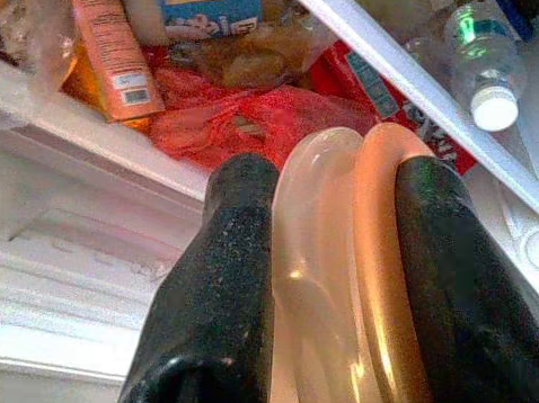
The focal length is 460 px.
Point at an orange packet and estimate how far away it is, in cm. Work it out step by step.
Position in the image: (126, 84)
Opposite edges: (79, 29), (124, 15)
Apparent size = sqrt((124 - 79)^2 + (29 - 15)^2) = 47 px
Real size ≈ 3.5 cm
Distance from the camera = focal length * real size / apparent size = 460 * 3.5 / 47 = 34.3 cm
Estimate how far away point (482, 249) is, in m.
0.065
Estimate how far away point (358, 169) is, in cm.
8.9
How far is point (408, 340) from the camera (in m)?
0.065
